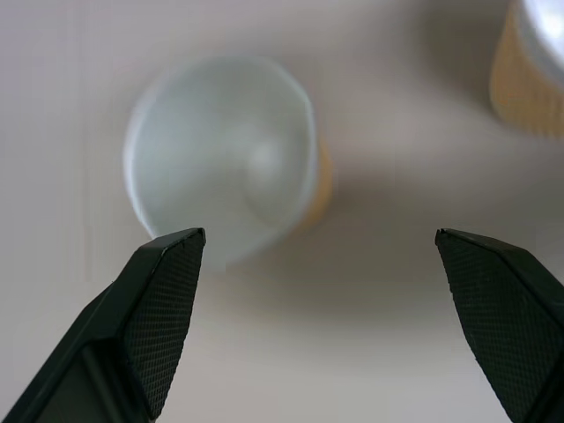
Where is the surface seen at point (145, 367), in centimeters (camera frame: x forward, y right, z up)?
(6.5, -2.6, -2.9)

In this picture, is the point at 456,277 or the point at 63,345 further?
the point at 456,277

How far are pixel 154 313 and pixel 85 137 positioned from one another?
0.877 feet

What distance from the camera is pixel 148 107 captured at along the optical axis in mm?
140

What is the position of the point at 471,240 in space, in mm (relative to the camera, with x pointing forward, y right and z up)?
(87, 48, -7)

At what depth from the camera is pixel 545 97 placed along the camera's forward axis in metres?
0.128

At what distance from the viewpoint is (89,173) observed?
0.284 m

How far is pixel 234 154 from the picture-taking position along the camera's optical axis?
193 millimetres

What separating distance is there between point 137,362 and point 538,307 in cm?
7.3

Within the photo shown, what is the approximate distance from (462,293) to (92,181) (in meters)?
0.284

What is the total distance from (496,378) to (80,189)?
1.015ft

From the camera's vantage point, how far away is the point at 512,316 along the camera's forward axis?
69 mm

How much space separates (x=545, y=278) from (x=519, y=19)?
93mm

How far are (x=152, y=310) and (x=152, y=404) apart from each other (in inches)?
0.74

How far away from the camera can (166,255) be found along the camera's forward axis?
2.97 inches

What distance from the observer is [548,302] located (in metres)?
0.062

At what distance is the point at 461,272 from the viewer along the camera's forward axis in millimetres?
91

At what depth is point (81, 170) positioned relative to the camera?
28.7 centimetres

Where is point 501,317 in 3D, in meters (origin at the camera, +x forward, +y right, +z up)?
(0.073, 0.046, -0.022)
